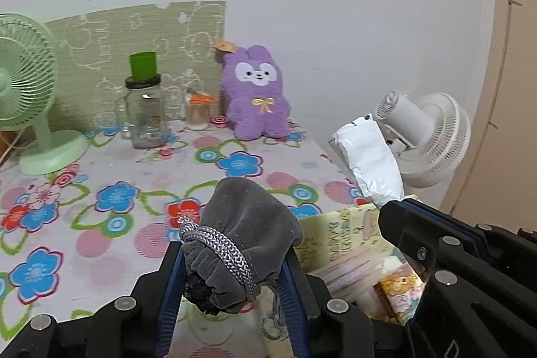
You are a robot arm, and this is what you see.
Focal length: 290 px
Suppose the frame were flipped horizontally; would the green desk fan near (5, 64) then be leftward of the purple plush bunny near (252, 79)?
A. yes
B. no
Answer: B
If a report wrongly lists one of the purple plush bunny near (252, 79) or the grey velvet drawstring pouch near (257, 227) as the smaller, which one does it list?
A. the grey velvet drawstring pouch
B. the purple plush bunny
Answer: B
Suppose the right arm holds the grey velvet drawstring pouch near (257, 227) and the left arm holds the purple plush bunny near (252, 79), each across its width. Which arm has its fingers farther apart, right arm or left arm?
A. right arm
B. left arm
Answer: B
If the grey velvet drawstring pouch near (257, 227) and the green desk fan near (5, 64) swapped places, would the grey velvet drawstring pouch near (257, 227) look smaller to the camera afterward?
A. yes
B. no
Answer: A
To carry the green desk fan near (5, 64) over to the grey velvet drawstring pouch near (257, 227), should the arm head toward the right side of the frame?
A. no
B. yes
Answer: B
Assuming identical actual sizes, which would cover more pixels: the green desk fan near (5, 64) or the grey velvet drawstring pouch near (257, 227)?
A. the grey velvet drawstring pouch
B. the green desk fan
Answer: A
